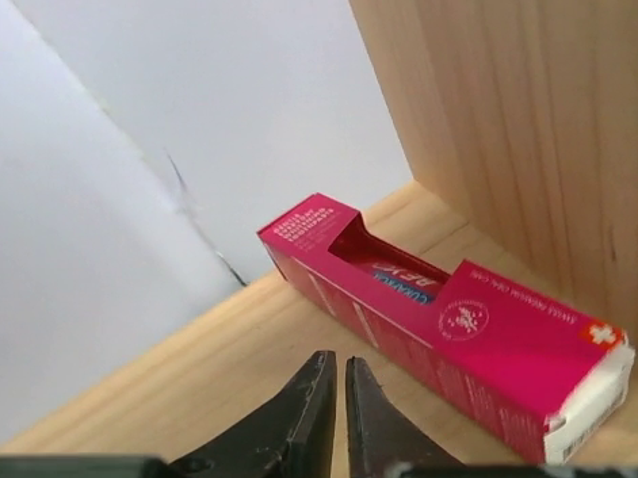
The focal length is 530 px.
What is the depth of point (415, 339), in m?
0.175
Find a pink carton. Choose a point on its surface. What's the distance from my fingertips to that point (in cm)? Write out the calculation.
Where the fingertips would meet: at (339, 368), depth ≈ 14.9 cm
Pink carton: at (527, 364), depth ≈ 15.1 cm
Ahead = object depth − fingertip depth = 15.1 − 14.9 = 0.2 cm
Right of the fingertips ≈ 5.3 cm
Down from the fingertips ≈ -0.1 cm
Straight-line distance = √(ahead² + right² + down²) = √(0.2² + 5.3² + (-0.1)²) = 5.3 cm
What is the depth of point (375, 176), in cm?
47.9
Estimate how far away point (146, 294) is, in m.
0.534
